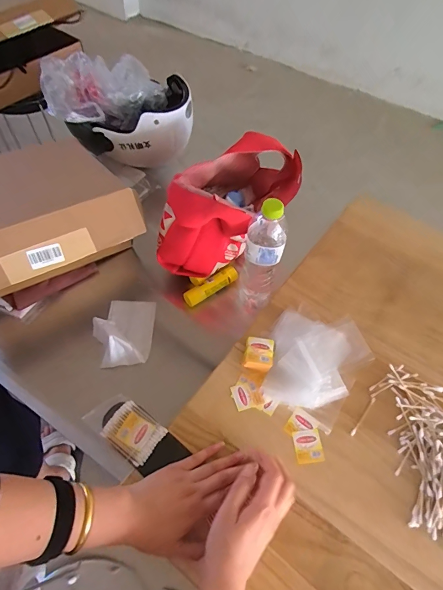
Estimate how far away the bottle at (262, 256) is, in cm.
61.9
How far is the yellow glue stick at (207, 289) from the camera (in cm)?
69.1
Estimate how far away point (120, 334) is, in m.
0.610
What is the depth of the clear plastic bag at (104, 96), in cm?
78.2
